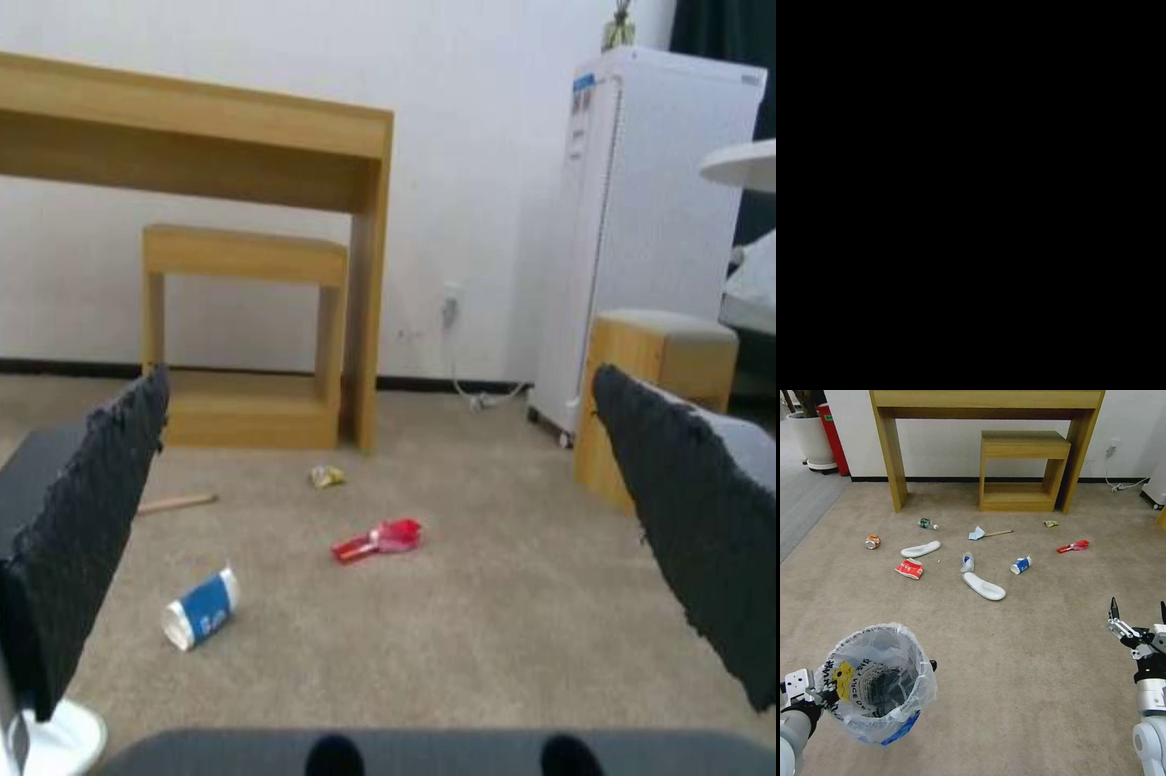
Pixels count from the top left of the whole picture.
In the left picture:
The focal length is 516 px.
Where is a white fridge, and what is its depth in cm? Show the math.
Pixel: (652, 215)
Endpoints: (557, 235), (727, 265)
Size in the image = √((727 − 557)² + (265 − 235)²) = 173 px
Physical size ≈ 59.6 cm
Distance from the camera = focal length × physical size ÷ size in the image = 516 × 59.6 ÷ 173 = 177.8 cm
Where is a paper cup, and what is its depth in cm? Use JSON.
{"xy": [201, 611], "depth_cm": 88.1}
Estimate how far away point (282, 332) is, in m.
2.17
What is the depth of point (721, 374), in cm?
149.8
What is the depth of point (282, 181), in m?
1.79
